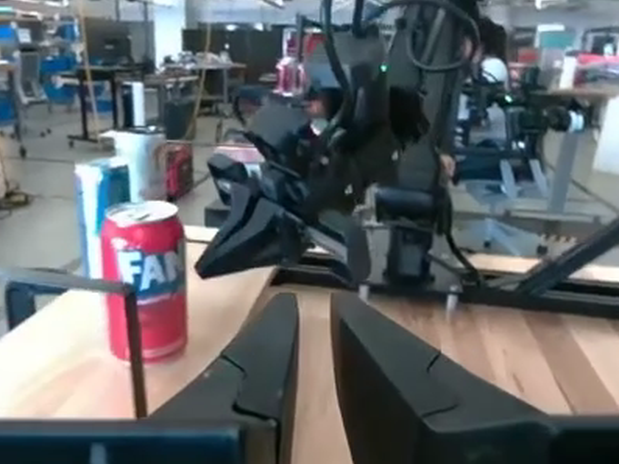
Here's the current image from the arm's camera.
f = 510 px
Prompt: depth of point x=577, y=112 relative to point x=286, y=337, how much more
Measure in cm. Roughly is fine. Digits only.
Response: 140

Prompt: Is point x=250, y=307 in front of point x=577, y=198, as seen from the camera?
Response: Yes.

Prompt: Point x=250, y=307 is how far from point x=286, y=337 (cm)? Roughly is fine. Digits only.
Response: 44

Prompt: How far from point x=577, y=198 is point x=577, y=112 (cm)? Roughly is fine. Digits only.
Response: 289

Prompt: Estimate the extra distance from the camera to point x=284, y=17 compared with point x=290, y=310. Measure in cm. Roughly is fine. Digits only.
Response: 457

